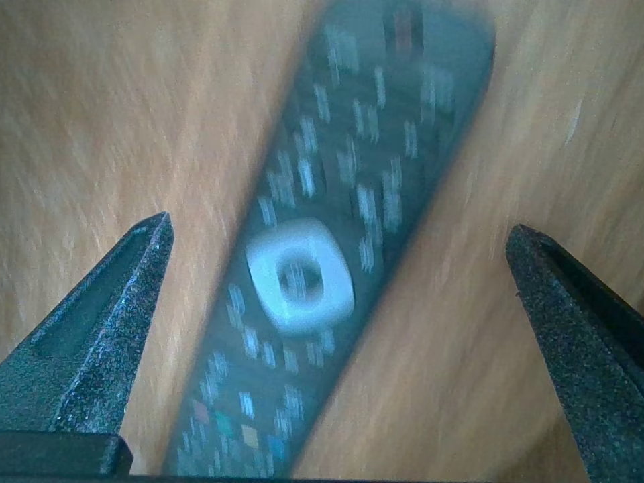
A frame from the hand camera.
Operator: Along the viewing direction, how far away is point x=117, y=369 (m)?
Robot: Around 0.087 m
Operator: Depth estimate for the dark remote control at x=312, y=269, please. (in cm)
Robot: Around 13.2 cm
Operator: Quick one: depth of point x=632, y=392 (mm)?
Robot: Around 71 mm
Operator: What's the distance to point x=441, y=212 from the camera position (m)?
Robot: Around 0.139 m
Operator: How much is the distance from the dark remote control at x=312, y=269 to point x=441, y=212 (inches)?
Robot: Around 1.8 in
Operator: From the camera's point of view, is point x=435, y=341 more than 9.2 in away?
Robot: No
